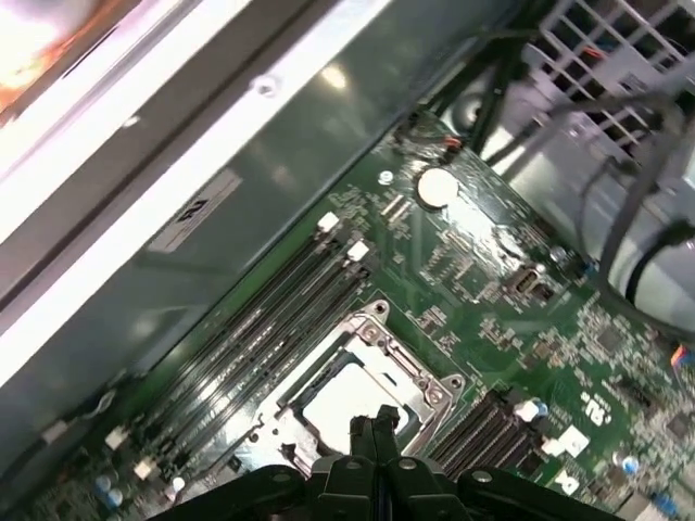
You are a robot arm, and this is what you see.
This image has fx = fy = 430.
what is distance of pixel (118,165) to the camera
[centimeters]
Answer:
7.9 centimeters.
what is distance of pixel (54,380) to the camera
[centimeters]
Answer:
13.9 centimeters.
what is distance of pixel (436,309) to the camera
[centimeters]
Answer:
23.0 centimeters.
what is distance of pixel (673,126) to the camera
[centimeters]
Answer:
16.3 centimeters.
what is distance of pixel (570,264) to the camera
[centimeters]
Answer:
23.1 centimeters.
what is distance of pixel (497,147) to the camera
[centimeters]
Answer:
25.0 centimeters.
